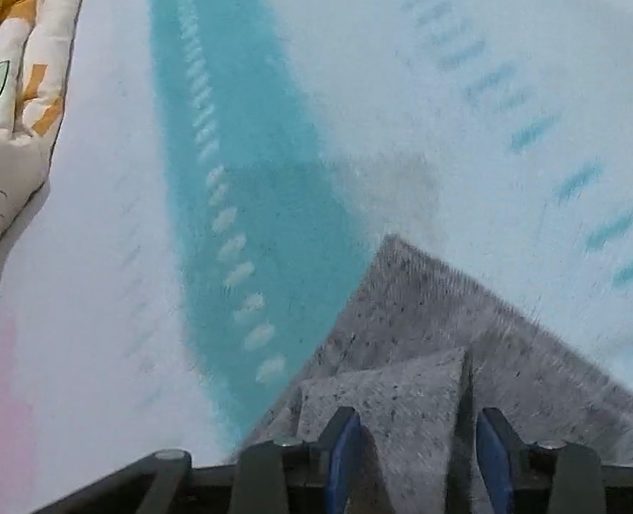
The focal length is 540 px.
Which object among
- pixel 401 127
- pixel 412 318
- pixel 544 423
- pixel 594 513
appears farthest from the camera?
pixel 401 127

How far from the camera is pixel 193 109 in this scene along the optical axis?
35.0 centimetres

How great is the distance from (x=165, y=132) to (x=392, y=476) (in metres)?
0.292

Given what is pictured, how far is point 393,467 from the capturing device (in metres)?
0.146

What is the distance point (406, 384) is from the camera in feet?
0.518

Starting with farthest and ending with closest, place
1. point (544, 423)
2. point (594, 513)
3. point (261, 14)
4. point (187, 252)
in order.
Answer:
point (261, 14), point (187, 252), point (544, 423), point (594, 513)

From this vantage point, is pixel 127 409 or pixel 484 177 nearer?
pixel 484 177

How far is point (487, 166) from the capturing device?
21.0 cm

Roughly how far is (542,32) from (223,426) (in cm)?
23.3

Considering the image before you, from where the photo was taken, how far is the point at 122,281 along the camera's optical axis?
323mm

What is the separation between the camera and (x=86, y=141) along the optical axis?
17.07 inches

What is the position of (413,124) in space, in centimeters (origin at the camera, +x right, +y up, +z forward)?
(4.3, 6.1, 24.0)

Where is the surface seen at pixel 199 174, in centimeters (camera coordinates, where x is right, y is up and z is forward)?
(-7.1, 4.9, 31.7)

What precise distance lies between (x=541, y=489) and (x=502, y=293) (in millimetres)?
111

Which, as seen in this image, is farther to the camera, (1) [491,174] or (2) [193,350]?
(2) [193,350]

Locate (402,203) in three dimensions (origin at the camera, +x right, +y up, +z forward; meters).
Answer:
(0.036, 0.023, 0.227)

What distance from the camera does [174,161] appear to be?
340mm

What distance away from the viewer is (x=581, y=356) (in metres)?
0.160

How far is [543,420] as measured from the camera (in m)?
0.145

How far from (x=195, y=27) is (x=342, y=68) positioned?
182 millimetres

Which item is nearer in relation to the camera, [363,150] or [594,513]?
[594,513]

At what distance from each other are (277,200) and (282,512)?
0.210 meters

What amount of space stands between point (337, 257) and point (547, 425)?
11.9 centimetres
